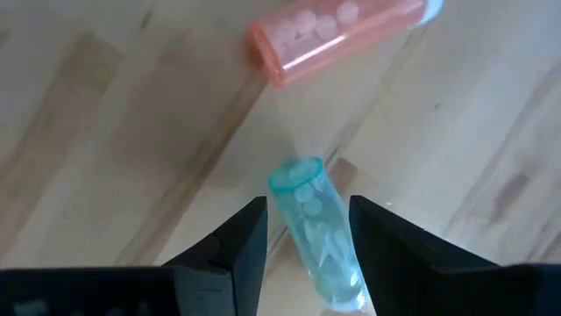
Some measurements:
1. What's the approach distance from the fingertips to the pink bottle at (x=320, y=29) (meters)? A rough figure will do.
0.02 m.
